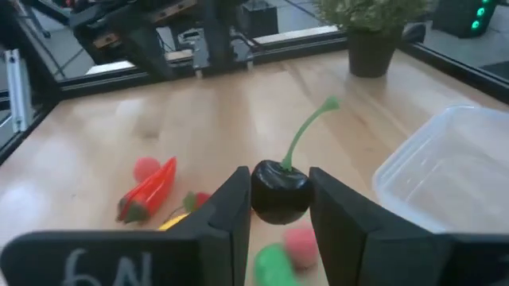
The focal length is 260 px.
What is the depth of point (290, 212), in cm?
9.6
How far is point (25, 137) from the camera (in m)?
0.447
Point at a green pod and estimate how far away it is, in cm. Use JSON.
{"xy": [274, 274], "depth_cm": 18.6}
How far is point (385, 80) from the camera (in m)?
0.447
